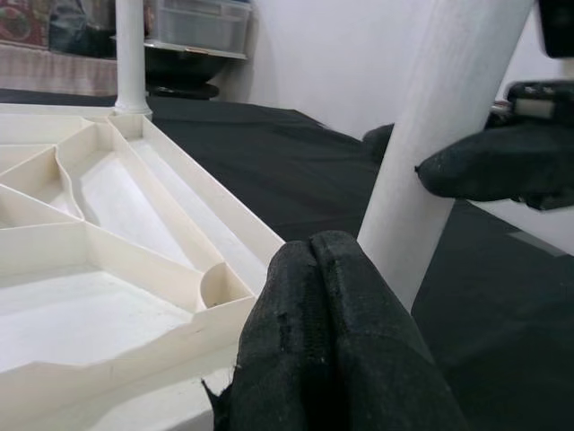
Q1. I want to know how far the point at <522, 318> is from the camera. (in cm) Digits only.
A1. 31.2

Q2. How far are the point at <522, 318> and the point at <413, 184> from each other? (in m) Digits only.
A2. 0.238

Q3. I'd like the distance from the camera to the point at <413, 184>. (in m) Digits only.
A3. 0.153

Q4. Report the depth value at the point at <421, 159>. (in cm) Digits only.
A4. 15.0

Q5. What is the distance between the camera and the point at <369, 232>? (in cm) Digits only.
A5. 17.2

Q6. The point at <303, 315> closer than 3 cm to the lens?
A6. No

